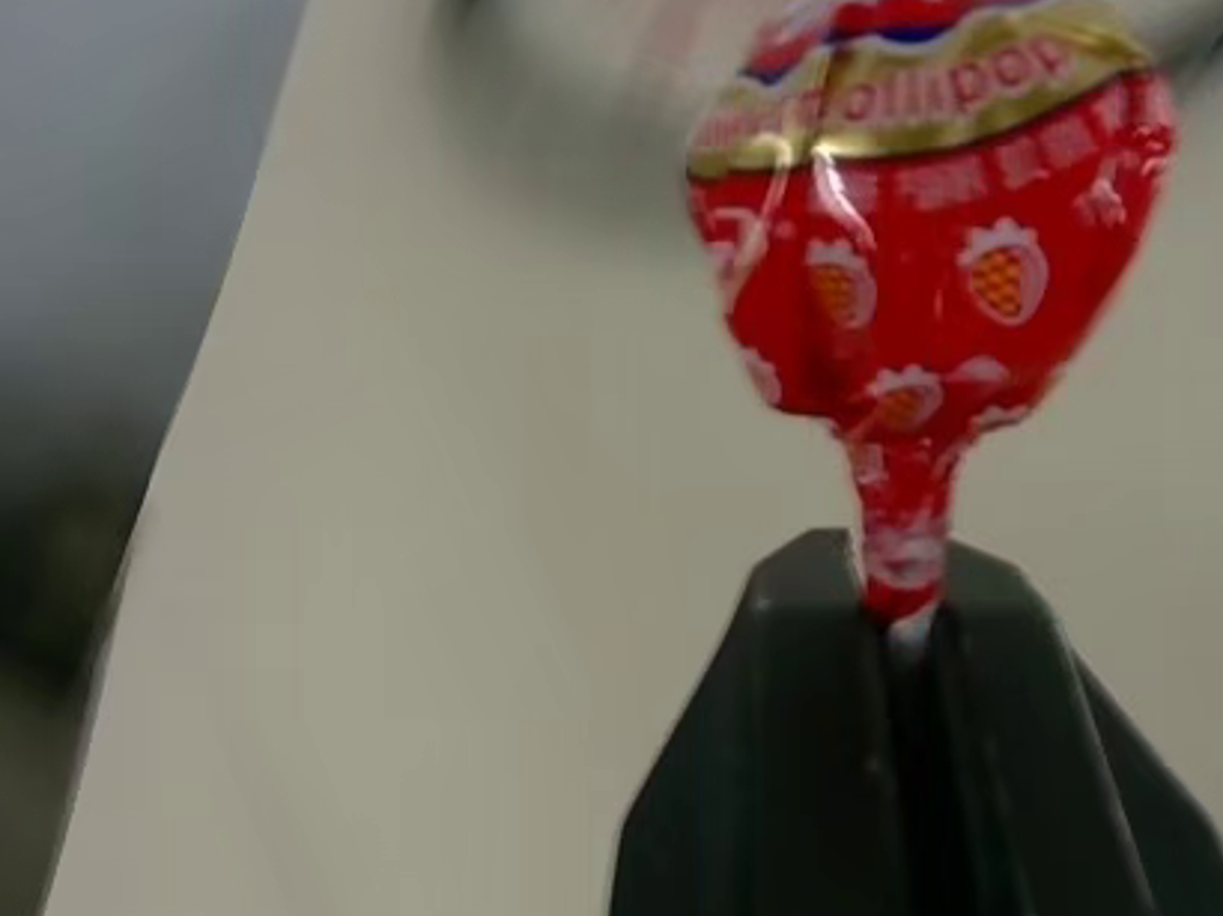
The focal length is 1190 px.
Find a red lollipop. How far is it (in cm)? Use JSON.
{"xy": [929, 213], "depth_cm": 7.2}
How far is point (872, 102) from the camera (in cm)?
7.4
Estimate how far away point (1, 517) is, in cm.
83.0
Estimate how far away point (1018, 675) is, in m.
0.072
